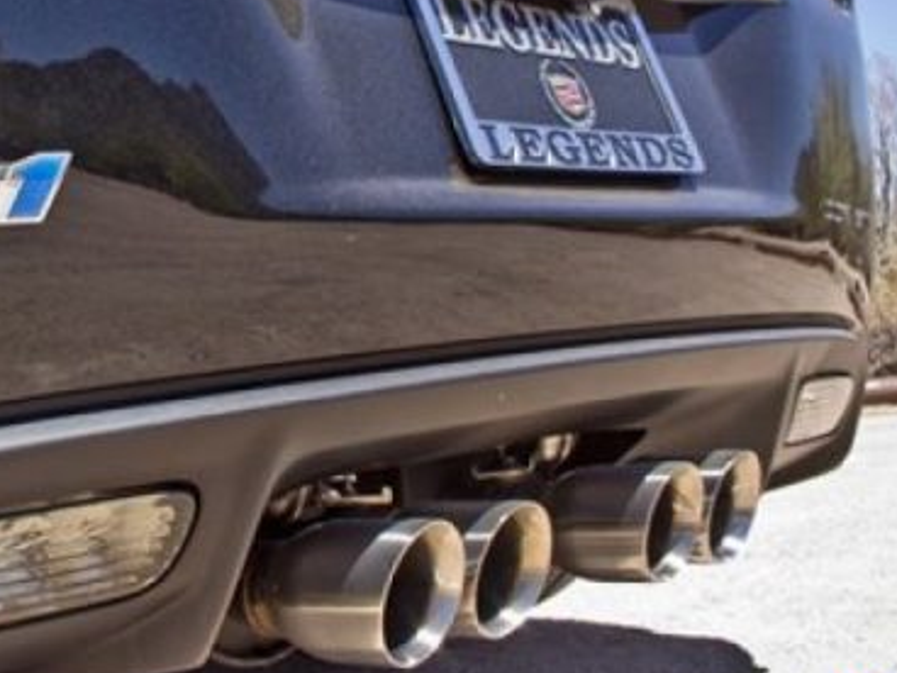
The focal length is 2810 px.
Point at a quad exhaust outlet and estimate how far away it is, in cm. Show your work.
Location: (488, 557)
Edges: (235, 620), (761, 488)
Apparent size = sqrt((761 - 235)^2 + (620 - 488)^2) = 542 px
Real size ≈ 40.7 cm
Depth = focal length * real size / apparent size = 2810 * 40.7 / 542 = 211.0 cm
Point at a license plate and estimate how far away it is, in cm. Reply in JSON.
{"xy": [549, 81], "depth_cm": 224.7}
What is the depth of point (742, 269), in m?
2.410
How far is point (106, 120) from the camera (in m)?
1.822
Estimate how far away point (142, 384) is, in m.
1.830
